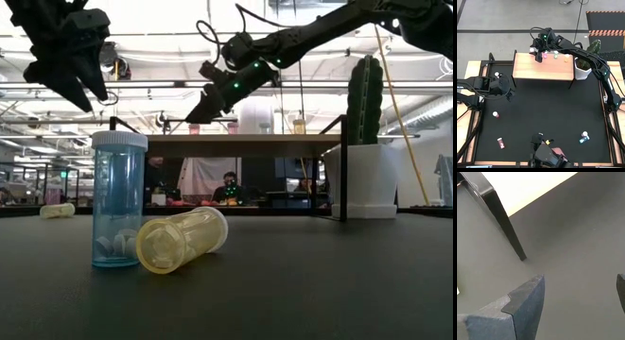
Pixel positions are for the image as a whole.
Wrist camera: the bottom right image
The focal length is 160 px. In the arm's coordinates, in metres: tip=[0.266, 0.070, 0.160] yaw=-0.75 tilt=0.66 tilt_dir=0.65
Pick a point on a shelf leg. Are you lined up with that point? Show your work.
Shelf leg: at (504, 227)
Going straight down, the gripper lands at: (558, 295)
Error right in the image ≈ -0.065 m
Error up in the image ≈ 0.058 m
Image right, in the arm's axes = (cos(yaw), sin(yaw)) = (cos(-0.75), sin(-0.75)) = (0.732, -0.682)
Image up, in the arm's axes = (-sin(yaw), cos(yaw)) = (0.682, 0.732)
Move = error right × image right + error up × image up = -0.065 × (0.732, -0.682) + 0.058 × (0.682, 0.732) = (-0.008, 0.087) m
New position = tip + move = (0.266, 0.070) + (-0.008, 0.087) = (0.258, 0.157) m
Length of the move = √((-0.008)² + 0.087²) = 0.087 m
Lined up (within 0.02 m)? 0.087 ≥ 0.02, so no
